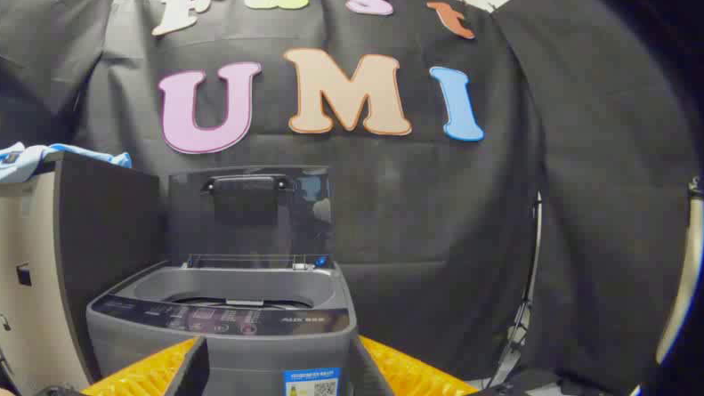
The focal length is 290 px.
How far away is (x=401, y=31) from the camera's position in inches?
33.20

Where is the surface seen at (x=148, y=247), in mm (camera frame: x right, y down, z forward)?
(-408, 109, 477)

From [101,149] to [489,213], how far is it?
1.180 m

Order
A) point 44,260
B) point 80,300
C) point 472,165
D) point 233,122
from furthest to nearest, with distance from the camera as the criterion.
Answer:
point 472,165, point 233,122, point 80,300, point 44,260

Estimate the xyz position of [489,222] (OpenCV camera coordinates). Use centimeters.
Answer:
(43.7, 7.1, 84.3)

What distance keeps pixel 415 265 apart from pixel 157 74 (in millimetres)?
998

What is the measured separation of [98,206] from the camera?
0.306m

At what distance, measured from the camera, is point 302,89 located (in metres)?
0.715

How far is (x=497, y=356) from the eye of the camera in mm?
892

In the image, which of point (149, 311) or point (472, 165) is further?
point (472, 165)

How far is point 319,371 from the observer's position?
25.8 cm

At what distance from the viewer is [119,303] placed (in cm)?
26.5

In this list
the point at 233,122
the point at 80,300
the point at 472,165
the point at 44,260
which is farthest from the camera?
the point at 472,165

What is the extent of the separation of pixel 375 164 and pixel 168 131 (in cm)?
56.9

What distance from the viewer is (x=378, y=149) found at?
2.520ft

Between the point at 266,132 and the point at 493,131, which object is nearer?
the point at 266,132

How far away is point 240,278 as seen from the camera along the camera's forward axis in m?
0.443

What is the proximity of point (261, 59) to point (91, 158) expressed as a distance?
1.935 ft

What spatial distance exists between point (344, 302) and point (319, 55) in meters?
0.729

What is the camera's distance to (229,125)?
0.692 metres

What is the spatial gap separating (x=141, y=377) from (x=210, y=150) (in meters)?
0.711

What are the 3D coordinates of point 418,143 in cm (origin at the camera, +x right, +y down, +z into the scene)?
(19.3, -17.6, 80.2)

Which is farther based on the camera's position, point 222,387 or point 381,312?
point 381,312
